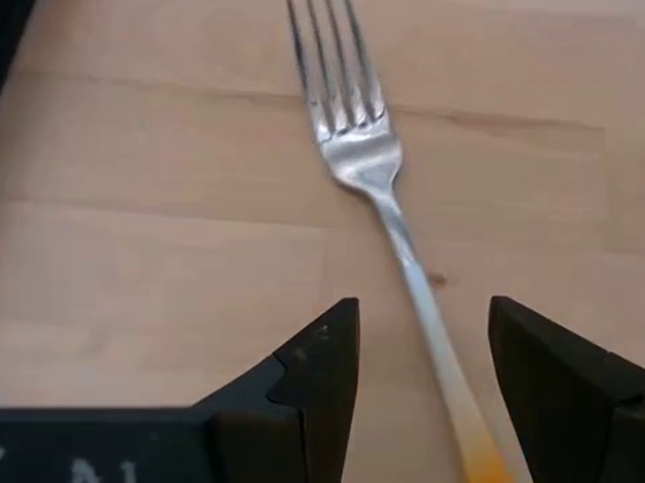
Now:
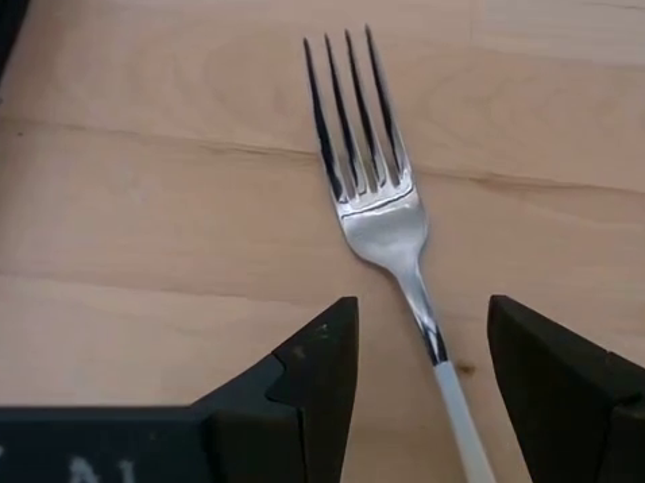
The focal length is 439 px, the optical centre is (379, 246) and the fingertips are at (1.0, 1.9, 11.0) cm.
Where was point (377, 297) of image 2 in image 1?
[355, 218]
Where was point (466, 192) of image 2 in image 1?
[438, 127]
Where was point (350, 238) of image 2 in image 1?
[331, 169]
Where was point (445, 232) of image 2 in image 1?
[419, 162]
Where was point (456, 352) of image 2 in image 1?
[428, 265]
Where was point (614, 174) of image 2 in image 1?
[574, 111]
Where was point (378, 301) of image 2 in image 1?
[356, 221]
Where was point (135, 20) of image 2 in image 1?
out of view
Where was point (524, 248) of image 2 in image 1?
[492, 176]
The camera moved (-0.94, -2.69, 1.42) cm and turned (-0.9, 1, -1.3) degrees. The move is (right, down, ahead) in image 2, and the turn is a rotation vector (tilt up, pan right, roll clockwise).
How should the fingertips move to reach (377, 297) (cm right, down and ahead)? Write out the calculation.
Match in image 1: (355, 218)
Lens distortion: small
Without the rotation = (355, 218) rotated by (0.9, -1, 1.3) degrees = (348, 210)
Shift in y = 210 - 297 = -87 px
Pixels from centre = 210 - 246 = -36 px
Depth = (focal length * move down - pixels from centre * move ahead) / shift = (439 * (-2.69) - (-36) * 1.42) / (-87) = (-1180.91 - (-51.12)) / (-87) = -1129.79 / (-87) = 13.0 cm
Right of the camera = (x - centre x) * depth / focal length = (377 - 379) * 13.0 / 439 = -0.1 cm
Down from the camera = (y - centre y) * depth / focal length = (297 - 246) * 13.0 / 439 = 1.5 cm
From the fingertips = (right, down, depth) - fingertips = (-0.1, 1.5, 13.0) - (1.0, 1.9, 11.0) = (-1.1, -0.4, 2.0) cm
If I closed now, would that point be between the fingertips? no
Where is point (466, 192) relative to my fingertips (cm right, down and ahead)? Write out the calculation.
Match in image 1: (438, 127)
Lens distortion: small
Without the rotation = (438, 127) rotated by (0.9, -1, 1.3) degrees = (433, 121)
Shift in y = 121 - 192 = -71 px
Pixels from centre = 121 - 246 = -125 px
Depth = (focal length * move down - pixels from centre * move ahead) / shift = (439 * (-2.69) - (-125) * 1.42) / (-71) = (-1180.91 - (-177.5)) / (-71) = -1003.41 / (-71) = 14.1 cm
Right of the camera = (x - centre x) * depth / focal length = (466 - 379) * 14.1 / 439 = 2.8 cm
Down from the camera = (y - centre y) * depth / focal length = (192 - 246) * 14.1 / 439 = -1.7 cm
From the fingertips = (right, down, depth) - fingertips = (2.8, -1.7, 14.1) - (1.0, 1.9, 11.0) = (1.8, -3.6, 3.1) cm
If I closed now, would that point be between the fingertips? no
